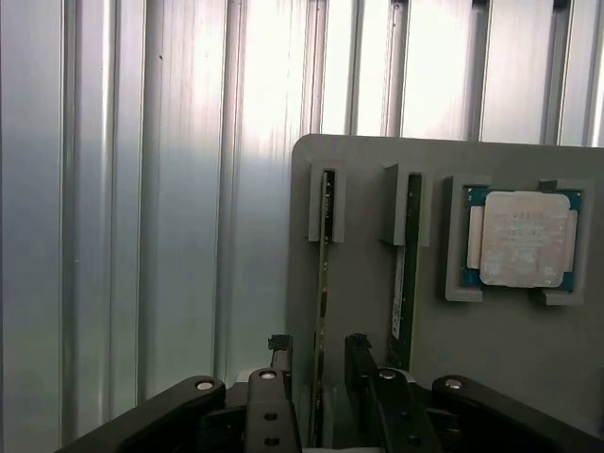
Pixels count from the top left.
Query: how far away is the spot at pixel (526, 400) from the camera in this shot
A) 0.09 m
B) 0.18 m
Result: B
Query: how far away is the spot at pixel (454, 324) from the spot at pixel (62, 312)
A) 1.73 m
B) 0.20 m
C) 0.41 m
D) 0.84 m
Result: B
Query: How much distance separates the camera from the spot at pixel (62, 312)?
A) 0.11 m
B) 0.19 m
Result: B
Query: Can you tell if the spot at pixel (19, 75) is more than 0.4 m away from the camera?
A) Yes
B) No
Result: B
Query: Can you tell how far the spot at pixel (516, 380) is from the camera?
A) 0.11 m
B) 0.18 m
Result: B
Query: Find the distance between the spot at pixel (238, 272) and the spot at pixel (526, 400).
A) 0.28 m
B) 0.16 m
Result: B
